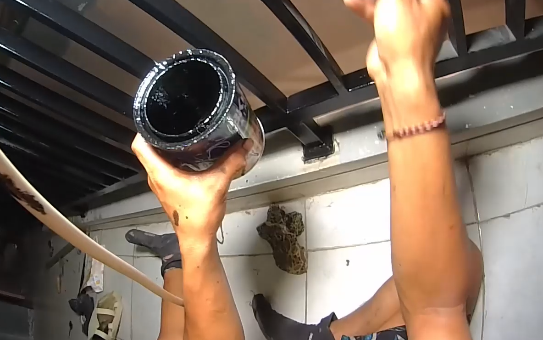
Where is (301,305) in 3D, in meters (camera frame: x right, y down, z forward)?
(0.078, 0.318, 0.615)

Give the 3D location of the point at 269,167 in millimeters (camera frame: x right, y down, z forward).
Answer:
(-3, -6, 623)

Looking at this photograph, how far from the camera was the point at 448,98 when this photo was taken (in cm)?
41.7

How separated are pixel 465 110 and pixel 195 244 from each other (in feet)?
1.557

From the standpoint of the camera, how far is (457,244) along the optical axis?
198 millimetres

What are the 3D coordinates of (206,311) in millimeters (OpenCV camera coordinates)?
(-67, 153, 271)

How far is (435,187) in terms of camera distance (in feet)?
0.621

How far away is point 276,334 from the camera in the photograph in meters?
0.556

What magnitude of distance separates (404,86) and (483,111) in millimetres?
355

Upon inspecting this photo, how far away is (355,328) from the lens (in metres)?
0.466

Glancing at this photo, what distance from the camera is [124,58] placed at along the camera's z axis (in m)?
0.317

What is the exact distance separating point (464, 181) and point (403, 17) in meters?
0.471

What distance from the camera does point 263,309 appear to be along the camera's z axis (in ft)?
2.031

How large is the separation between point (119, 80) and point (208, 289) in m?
0.325

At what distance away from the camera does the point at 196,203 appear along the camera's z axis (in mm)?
250

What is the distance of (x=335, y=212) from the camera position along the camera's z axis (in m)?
0.647
